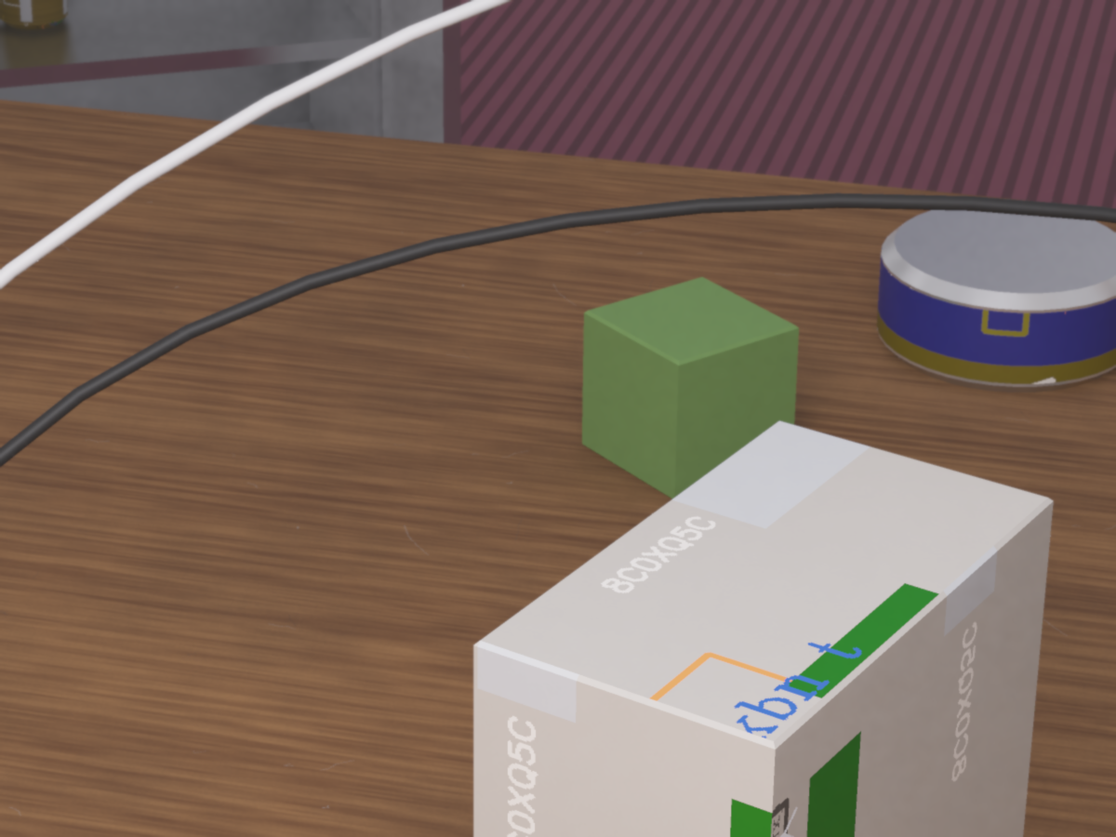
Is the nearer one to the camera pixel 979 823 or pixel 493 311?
pixel 979 823

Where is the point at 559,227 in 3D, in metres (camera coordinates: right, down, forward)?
(0.000, -0.043, 0.703)

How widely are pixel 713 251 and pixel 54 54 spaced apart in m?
1.698

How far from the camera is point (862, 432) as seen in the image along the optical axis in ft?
3.211

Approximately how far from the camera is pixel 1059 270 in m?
1.008

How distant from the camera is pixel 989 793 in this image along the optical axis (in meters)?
0.581

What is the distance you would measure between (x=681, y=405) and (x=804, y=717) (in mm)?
424

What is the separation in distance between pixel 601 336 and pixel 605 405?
0.022 meters

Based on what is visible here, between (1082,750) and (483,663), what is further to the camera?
(1082,750)

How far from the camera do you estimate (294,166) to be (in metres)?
1.178

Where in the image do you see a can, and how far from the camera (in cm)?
(1000, 299), 99.1 cm

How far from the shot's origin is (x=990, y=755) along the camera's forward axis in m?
0.576

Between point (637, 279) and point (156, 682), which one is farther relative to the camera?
point (637, 279)

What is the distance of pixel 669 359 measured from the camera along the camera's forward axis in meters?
0.918

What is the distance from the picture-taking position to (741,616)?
0.529 meters

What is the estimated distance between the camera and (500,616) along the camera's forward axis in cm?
87.2

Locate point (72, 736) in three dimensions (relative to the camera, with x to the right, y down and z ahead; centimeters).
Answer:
(-12.7, 8.3, 81.3)

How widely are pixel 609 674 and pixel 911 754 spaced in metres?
0.064
